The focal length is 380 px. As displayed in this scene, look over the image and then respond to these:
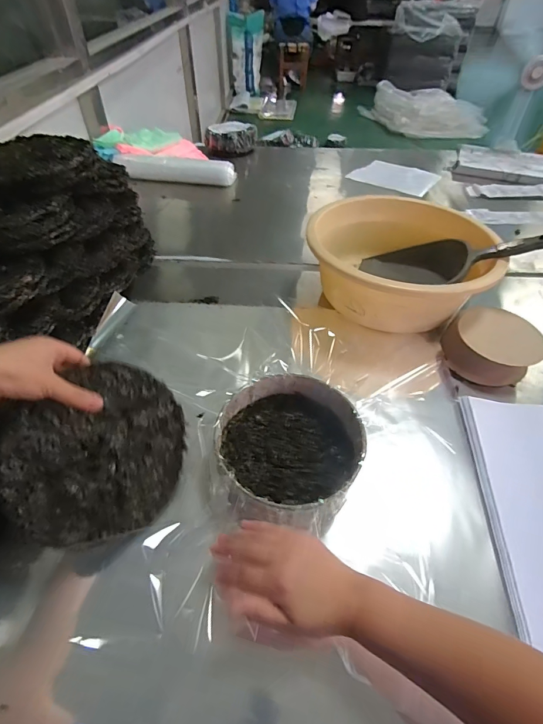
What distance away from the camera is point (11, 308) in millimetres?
494

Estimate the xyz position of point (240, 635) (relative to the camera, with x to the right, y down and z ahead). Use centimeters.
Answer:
(-3.7, 31.9, 43.9)

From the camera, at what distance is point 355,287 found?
70.7cm

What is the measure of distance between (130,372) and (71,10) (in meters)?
1.224

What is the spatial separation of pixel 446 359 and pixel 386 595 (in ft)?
1.471

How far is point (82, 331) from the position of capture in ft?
2.069

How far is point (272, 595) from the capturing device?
0.345 metres

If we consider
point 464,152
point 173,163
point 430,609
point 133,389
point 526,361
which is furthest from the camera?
point 464,152

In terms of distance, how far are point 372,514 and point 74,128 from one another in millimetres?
1362

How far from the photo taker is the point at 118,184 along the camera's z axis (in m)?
0.690

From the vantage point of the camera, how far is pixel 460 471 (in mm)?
518

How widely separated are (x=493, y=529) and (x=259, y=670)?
0.322 meters

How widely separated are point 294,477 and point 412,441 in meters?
0.189

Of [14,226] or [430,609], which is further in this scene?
[14,226]

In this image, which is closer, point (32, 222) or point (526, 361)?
point (32, 222)

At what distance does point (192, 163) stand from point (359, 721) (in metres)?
1.313

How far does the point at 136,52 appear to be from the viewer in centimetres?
142.9

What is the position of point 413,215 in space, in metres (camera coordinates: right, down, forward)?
(0.303, -0.312, 0.802)

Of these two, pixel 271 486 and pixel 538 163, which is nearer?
pixel 271 486

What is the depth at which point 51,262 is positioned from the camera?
1.821 feet

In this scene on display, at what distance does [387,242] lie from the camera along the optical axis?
0.845 meters

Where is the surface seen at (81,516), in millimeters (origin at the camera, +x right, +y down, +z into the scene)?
(-210, 170, 417)

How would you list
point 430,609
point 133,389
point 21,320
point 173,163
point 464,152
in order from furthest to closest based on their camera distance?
point 464,152, point 173,163, point 21,320, point 133,389, point 430,609
